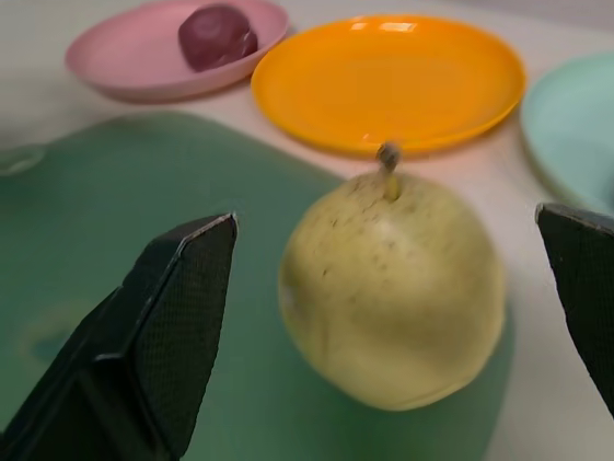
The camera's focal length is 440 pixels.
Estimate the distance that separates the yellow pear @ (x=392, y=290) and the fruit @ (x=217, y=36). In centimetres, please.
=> 29.5 cm.
